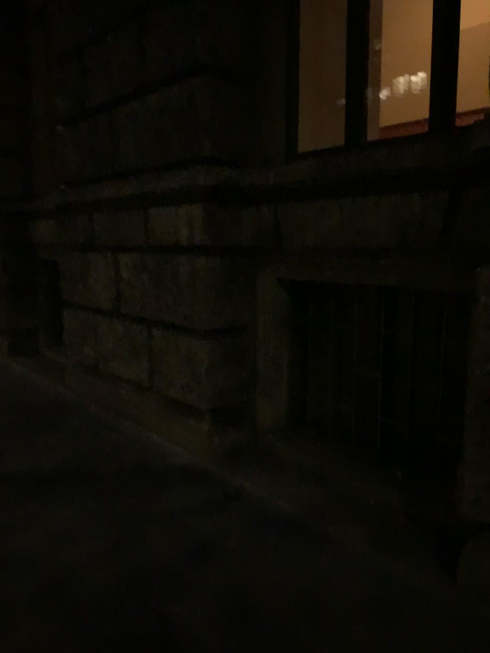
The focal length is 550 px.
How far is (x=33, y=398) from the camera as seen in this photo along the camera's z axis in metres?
4.84

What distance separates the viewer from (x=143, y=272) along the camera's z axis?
12.6ft

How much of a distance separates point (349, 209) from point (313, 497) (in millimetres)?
1509

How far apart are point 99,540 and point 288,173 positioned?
210cm

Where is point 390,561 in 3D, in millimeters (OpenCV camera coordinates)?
(625, 1032, 2326)

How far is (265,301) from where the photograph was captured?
3.49m

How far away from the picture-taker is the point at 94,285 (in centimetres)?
448

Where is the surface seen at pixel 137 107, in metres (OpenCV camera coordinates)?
(-0.71, -1.42, 3.65)

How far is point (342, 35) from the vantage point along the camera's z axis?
407cm

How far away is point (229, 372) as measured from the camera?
11.4ft

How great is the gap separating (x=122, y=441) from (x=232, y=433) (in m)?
0.85

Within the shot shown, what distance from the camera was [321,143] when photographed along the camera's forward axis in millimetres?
4043

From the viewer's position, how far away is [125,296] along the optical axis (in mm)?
4070

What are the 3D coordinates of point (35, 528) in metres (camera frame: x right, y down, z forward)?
(-1.04, 1.04, 2.71)

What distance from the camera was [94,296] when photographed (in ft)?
14.8
